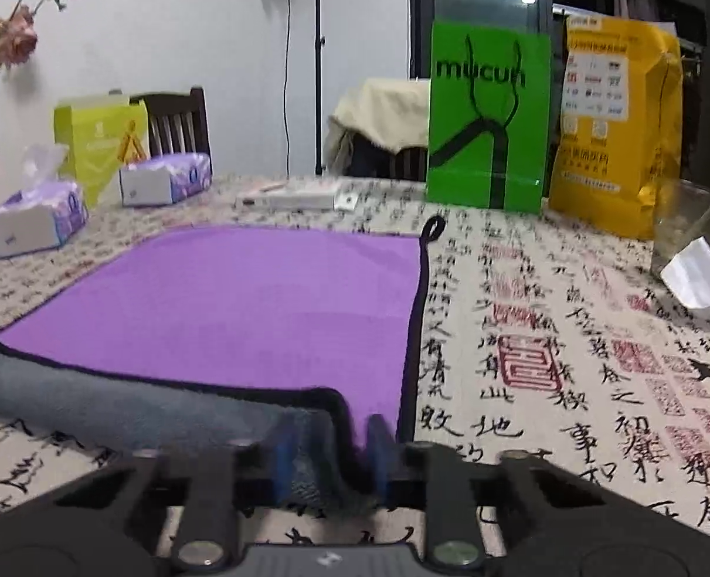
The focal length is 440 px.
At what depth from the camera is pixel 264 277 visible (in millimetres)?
333

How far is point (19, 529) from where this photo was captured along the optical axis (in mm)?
45

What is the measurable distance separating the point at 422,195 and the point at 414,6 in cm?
163.3

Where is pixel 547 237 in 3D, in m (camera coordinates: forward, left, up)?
(0.477, -0.226, 0.062)

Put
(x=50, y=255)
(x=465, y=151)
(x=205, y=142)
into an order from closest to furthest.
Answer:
(x=50, y=255), (x=465, y=151), (x=205, y=142)

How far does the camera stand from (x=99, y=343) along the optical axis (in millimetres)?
238

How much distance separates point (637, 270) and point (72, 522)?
19.34 inches

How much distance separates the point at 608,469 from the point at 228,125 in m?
1.596

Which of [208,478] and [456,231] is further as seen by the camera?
[456,231]

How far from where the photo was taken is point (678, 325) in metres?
0.280

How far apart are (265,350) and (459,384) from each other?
0.107 meters

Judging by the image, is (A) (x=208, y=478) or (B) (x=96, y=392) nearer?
(A) (x=208, y=478)

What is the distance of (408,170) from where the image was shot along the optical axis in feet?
4.732

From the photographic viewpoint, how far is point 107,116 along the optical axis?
0.615 metres

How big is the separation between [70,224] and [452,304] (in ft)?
1.503

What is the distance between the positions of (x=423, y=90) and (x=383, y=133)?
0.205 metres

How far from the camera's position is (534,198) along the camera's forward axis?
0.585 metres

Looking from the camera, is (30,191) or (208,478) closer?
(208,478)

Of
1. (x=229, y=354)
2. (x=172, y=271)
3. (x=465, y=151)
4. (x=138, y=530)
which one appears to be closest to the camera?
(x=138, y=530)

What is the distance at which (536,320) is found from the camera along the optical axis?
0.285 m

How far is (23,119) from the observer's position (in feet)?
2.252

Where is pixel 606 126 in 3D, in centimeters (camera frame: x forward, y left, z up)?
(49.6, -34.5, 22.7)

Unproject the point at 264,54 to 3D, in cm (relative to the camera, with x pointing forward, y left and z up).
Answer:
(165.7, 37.2, 101.3)
